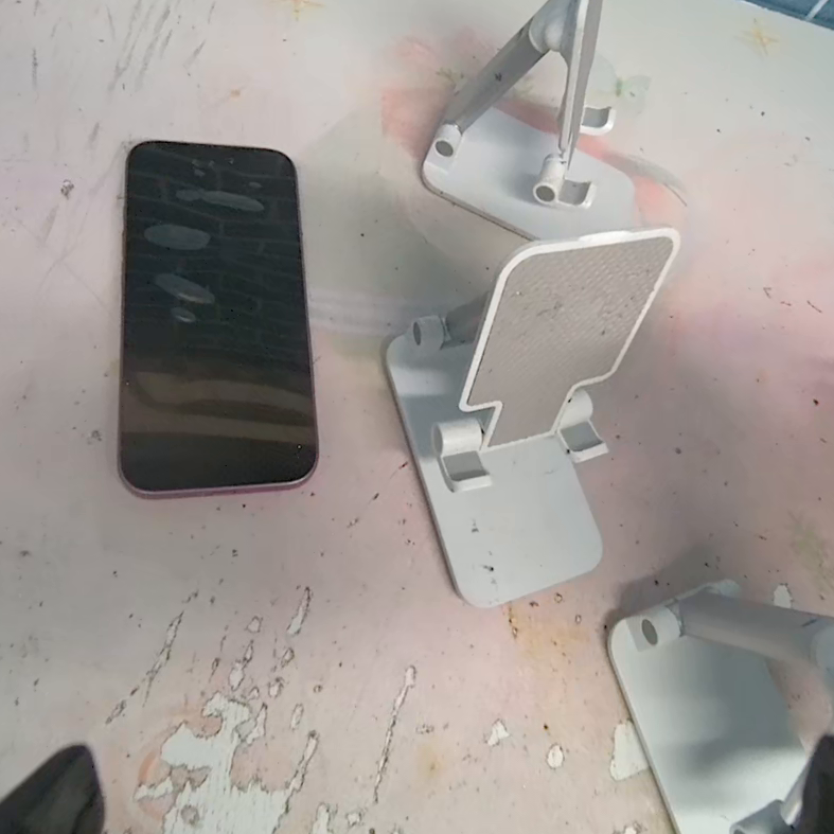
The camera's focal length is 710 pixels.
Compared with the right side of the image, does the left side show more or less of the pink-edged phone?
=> More
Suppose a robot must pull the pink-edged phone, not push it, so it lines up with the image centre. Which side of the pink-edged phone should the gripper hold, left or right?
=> Right
